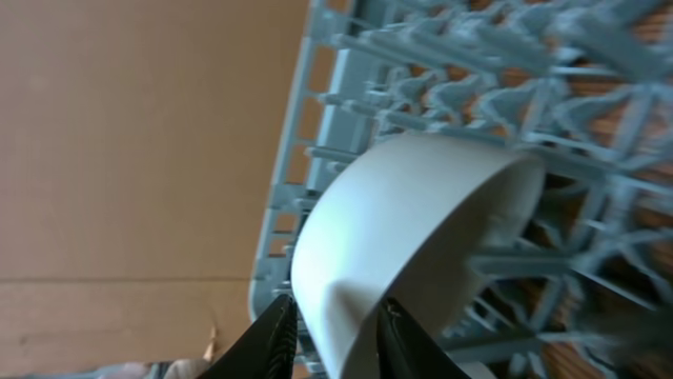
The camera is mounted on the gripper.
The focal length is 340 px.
If I'm looking through this camera, how far away is the spot at pixel (290, 177) in cm? Format: JSON -> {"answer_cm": 39.7}
The spot at pixel (142, 183) or the spot at pixel (615, 84), farther from camera? Format: JSON -> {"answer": "spot at pixel (142, 183)"}
How far back from the lens is the spot at pixel (413, 327) in cm? Format: JSON -> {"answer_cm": 7.3}
Is distance camera to the spot at pixel (61, 210) smaller than 20 cm? Format: JSON -> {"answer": false}
What's the camera depth reading for the spot at pixel (44, 107) in cm? Format: JSON -> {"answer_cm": 36.1}
Depth estimate for the spot at pixel (654, 90), please. (in cm) Format: JSON -> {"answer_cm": 16.9}
